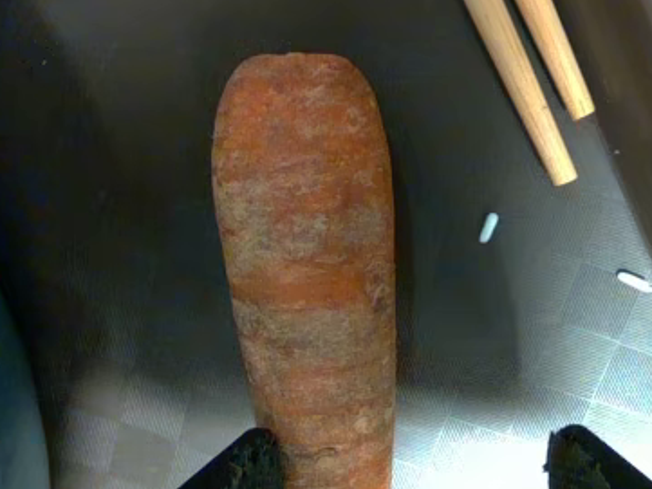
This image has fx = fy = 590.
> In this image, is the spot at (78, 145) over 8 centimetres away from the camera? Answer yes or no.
yes
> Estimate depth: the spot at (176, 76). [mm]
109 millimetres
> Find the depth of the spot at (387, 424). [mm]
103 millimetres
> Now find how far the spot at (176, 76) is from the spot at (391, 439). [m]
0.076 metres
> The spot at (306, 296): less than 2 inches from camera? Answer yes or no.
no
